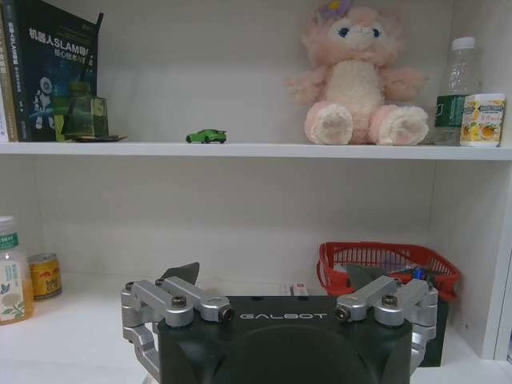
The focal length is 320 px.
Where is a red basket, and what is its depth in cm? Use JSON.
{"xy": [392, 258], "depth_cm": 72.9}
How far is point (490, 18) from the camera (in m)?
0.52
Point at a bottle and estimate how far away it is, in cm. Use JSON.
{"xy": [17, 298], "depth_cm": 59.9}
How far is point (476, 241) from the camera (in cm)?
54.0
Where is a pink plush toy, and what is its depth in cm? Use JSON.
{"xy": [354, 46], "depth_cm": 55.0}
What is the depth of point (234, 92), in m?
0.70
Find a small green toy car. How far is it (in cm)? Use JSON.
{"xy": [206, 136], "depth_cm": 54.0}
